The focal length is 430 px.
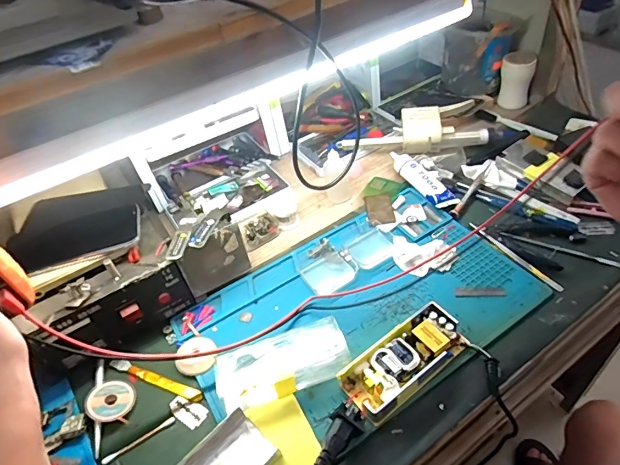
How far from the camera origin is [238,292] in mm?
543

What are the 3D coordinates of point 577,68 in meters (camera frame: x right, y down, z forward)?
(0.409, -0.250, 0.640)

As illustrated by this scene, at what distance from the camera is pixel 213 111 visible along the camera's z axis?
66.9 cm

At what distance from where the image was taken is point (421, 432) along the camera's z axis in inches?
15.58

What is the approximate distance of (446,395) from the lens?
410 mm

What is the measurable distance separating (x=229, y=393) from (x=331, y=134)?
47.8 centimetres

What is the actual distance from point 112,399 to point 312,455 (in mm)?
218

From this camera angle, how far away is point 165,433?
1.422ft

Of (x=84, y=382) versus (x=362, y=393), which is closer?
(x=362, y=393)

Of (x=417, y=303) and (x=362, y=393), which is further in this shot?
(x=417, y=303)

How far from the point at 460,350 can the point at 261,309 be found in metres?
0.233

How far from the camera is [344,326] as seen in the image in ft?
1.585

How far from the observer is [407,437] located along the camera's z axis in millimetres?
395

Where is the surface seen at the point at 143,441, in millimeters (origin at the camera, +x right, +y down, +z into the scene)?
(-163, 205, 431)

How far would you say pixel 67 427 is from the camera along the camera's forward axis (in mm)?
445

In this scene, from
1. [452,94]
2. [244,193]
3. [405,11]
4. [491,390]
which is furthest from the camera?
[452,94]

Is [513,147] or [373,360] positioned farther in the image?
[513,147]

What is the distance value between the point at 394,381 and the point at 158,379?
253 millimetres

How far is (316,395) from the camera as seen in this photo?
43.4 centimetres

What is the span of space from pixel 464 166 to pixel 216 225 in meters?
0.366

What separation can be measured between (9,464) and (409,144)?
600 millimetres

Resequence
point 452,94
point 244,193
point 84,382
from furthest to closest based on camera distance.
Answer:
1. point 452,94
2. point 244,193
3. point 84,382

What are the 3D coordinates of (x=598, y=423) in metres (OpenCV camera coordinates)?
(0.417, 0.276, 0.594)
